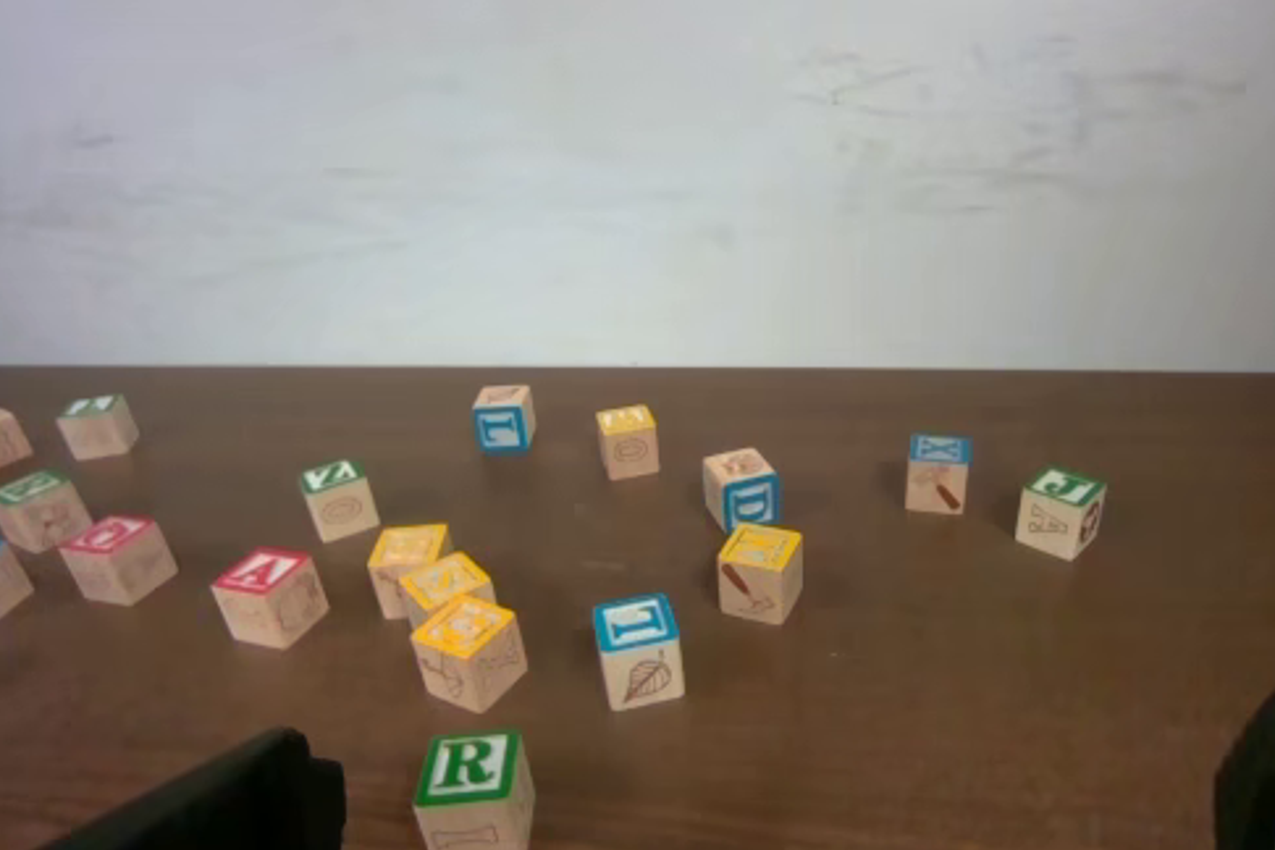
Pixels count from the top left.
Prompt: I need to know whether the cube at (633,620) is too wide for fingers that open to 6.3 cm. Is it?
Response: No

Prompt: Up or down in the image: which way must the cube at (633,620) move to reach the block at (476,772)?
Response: down

